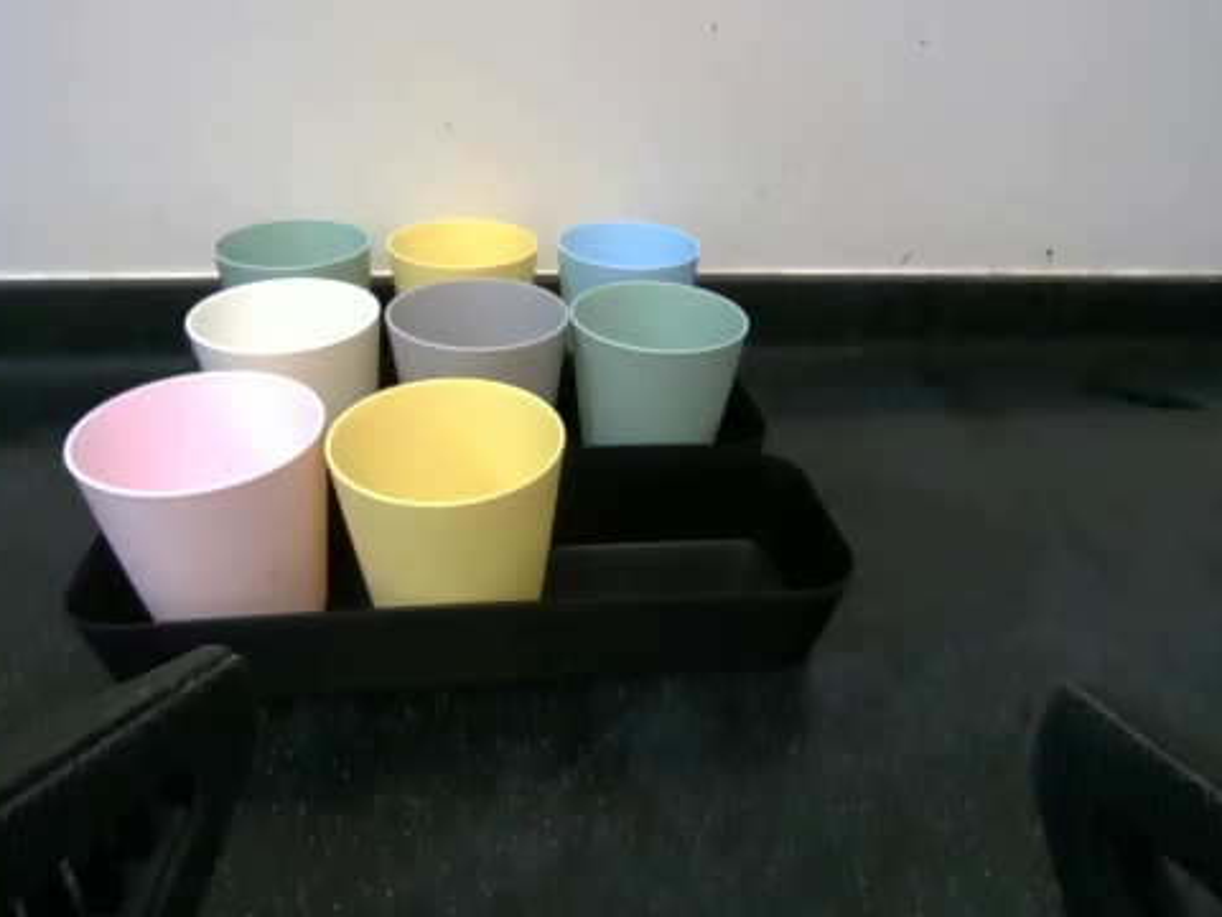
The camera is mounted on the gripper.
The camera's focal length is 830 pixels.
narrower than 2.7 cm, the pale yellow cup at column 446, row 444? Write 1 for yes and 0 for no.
0
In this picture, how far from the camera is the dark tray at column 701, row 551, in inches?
roughly 14 in
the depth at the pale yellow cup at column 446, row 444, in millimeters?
roughly 295 mm
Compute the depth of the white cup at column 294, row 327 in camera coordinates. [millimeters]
roughly 357 mm
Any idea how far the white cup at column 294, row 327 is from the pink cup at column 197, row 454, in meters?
roughly 0.09 m
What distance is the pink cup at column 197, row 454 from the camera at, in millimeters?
roughly 281 mm
